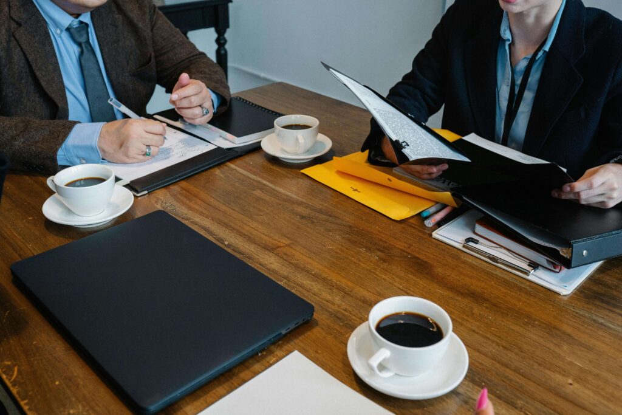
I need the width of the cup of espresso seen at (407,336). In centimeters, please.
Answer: 10.3 cm
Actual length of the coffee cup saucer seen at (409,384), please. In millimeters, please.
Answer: 143 mm
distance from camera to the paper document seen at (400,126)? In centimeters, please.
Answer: 134.5 cm
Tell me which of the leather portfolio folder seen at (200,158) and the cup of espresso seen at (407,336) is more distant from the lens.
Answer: the leather portfolio folder
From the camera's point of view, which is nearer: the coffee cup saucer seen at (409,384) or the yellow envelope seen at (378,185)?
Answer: the coffee cup saucer
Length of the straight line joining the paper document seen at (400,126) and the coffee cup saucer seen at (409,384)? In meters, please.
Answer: 0.481 m
